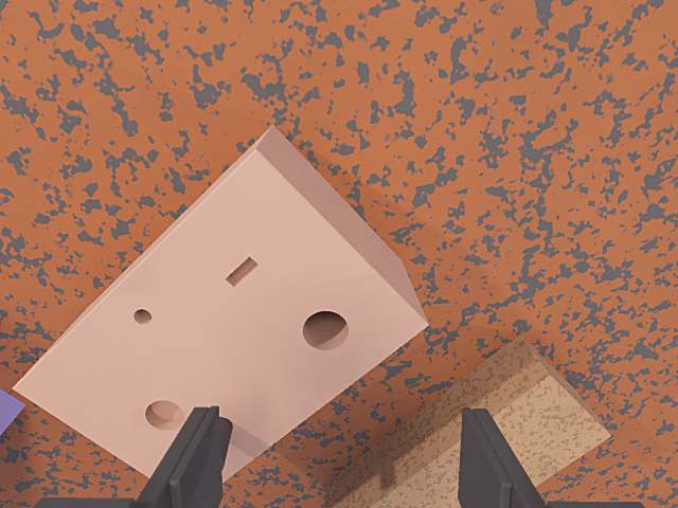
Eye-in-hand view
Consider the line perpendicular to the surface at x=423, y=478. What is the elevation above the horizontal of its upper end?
~89 degrees.
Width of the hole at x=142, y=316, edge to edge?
~0.6 cm.
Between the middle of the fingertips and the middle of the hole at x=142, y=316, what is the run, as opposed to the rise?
~6.4 cm.
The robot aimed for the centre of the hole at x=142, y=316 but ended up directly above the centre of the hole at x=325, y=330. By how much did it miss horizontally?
~6.1 cm.
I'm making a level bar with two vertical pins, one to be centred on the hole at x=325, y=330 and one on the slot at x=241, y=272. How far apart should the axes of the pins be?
~3.5 cm.
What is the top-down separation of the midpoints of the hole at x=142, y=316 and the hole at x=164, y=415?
~4.2 cm.
